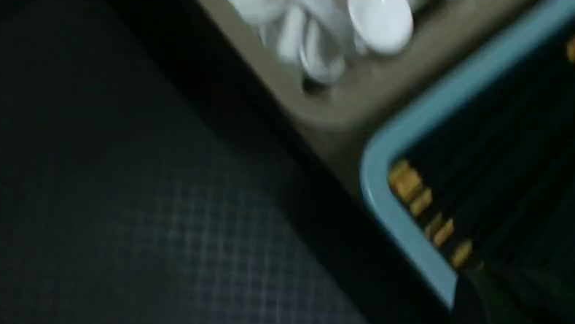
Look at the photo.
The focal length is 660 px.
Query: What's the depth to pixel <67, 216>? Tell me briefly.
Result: About 401 millimetres from the camera.
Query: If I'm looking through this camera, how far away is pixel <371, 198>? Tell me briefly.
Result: Somewhere near 370 millimetres.
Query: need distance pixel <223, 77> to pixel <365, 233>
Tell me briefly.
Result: 143 millimetres
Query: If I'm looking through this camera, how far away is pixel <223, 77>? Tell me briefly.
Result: 440 millimetres, roughly.
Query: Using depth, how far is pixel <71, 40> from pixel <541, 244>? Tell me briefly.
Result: It comes to 350 millimetres.
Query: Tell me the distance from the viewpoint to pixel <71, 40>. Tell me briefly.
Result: Around 416 millimetres.
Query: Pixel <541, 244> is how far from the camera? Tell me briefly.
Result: That's 478 millimetres.
